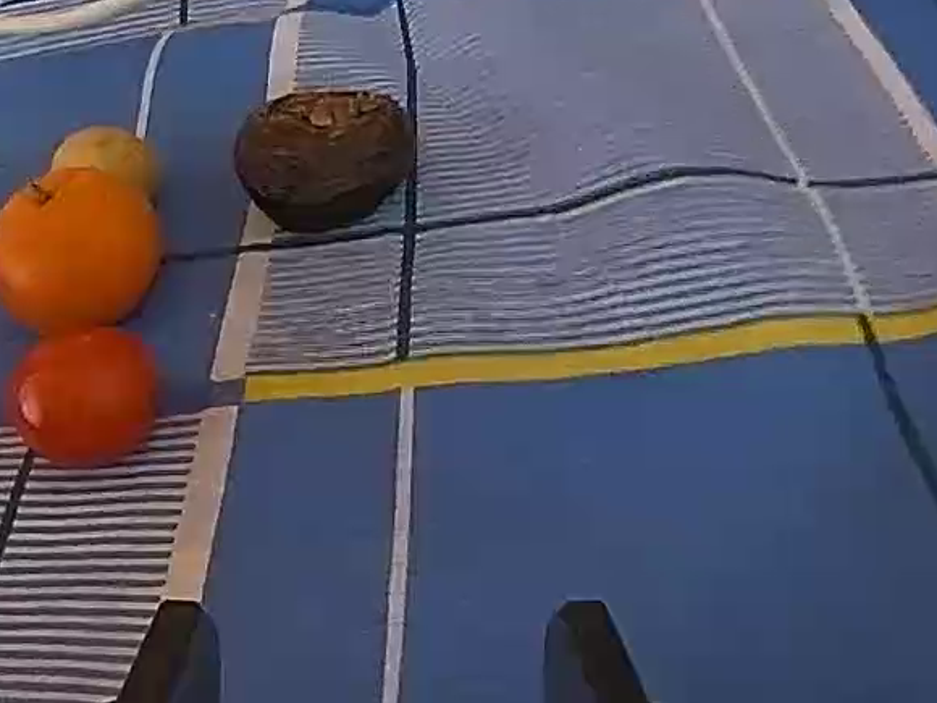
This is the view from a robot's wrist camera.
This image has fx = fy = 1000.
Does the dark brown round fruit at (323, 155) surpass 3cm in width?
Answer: yep
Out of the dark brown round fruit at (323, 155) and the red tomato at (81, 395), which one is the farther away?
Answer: Probably the dark brown round fruit.
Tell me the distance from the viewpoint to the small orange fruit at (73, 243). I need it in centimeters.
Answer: Depth: 21.0cm.
